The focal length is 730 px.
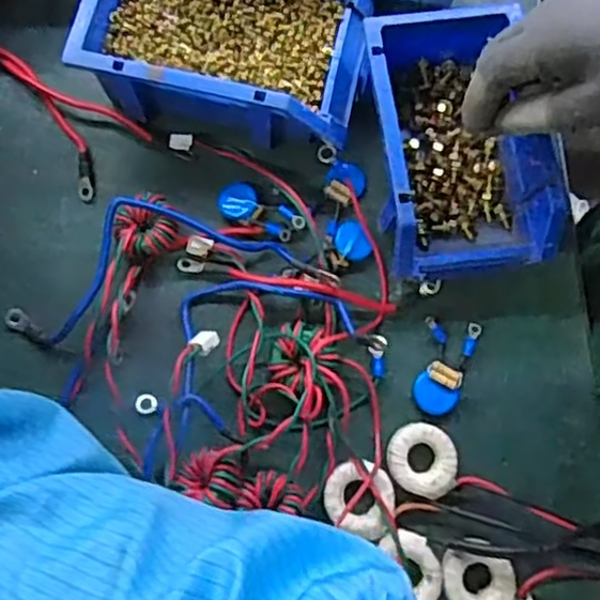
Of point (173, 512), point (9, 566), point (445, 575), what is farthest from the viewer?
point (445, 575)

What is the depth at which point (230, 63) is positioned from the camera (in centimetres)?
46.4

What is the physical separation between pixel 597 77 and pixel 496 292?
0.17 metres

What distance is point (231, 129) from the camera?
1.633 ft

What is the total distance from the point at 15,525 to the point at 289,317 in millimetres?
233

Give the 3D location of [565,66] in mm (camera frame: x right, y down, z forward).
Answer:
(136, -121, 365)

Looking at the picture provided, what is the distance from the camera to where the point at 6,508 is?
293 millimetres

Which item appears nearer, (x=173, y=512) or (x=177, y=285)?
(x=173, y=512)

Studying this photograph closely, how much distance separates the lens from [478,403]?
0.47 m

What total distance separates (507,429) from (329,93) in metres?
0.24

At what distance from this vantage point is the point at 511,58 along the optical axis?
0.37m

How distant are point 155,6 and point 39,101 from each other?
0.364 ft

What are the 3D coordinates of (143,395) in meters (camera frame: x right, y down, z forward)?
(-0.100, 0.058, 0.474)

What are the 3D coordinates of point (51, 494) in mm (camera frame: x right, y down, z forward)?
(-99, 75, 298)

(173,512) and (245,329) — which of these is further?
(245,329)

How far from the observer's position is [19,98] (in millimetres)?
497

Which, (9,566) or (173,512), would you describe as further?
(173,512)

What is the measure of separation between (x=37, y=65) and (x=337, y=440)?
1.095ft

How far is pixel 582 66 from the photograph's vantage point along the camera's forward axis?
362 mm

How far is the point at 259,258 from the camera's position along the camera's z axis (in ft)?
1.59

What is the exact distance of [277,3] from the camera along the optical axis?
468 mm

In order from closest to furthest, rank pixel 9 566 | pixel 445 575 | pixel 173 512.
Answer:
pixel 9 566, pixel 173 512, pixel 445 575

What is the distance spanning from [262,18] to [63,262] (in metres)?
0.21
